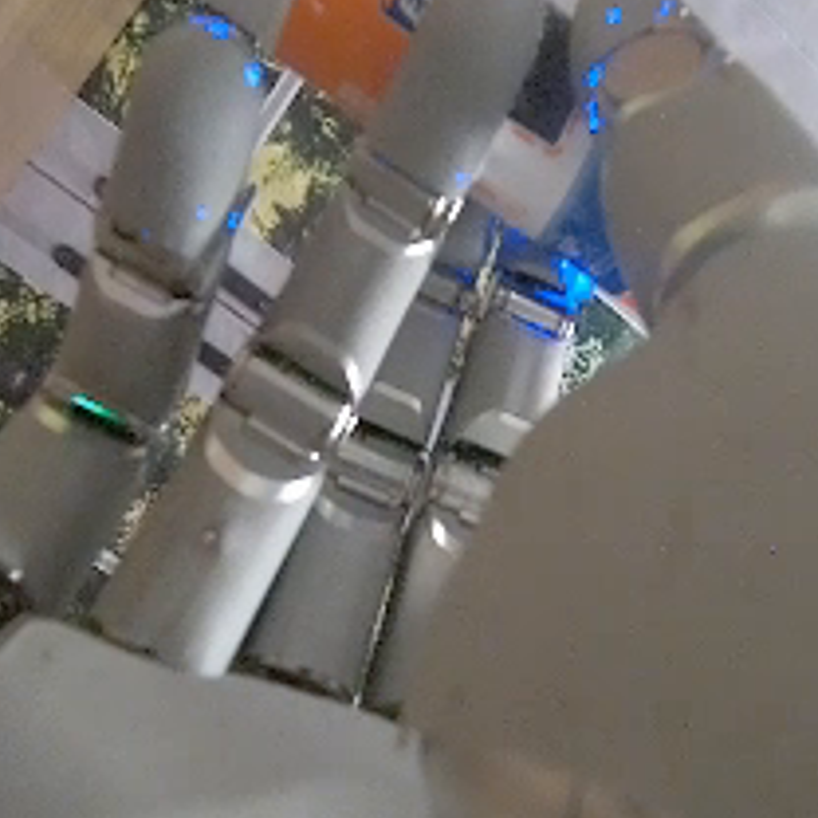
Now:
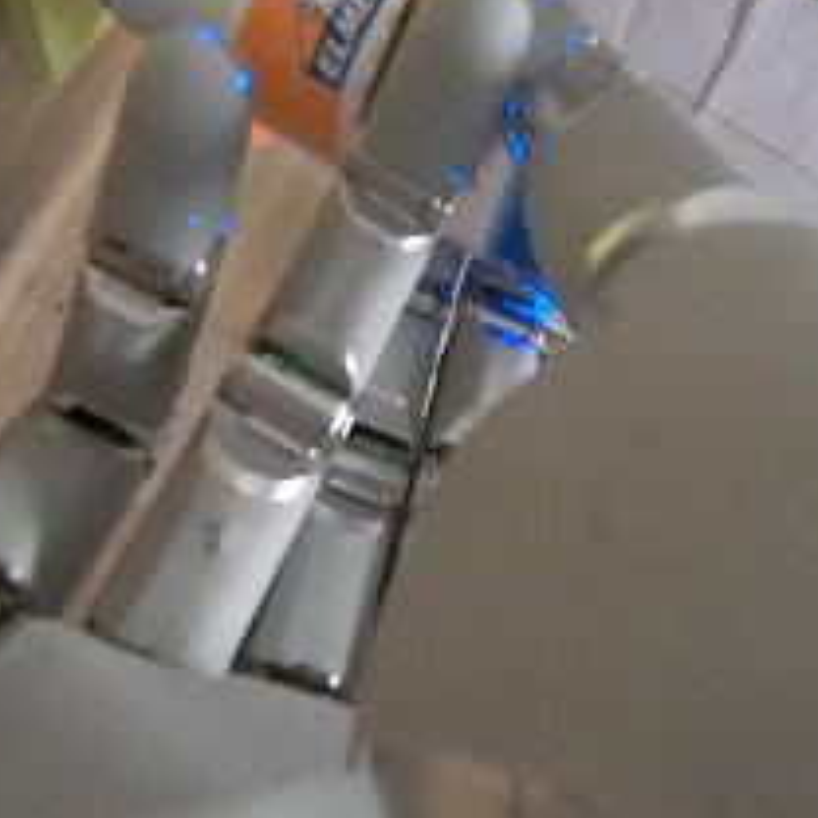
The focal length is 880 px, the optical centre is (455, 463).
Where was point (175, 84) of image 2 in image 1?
moved
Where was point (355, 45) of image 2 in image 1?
moved
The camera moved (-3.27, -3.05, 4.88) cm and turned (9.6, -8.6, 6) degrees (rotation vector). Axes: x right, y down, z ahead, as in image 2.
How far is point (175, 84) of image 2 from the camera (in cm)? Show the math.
Match in image 1: it moved, so can't triangulate
Estimated depth: about 9.8 cm
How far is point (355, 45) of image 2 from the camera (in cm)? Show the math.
Match in image 1: it moved, so can't triangulate
Estimated depth: about 11.6 cm
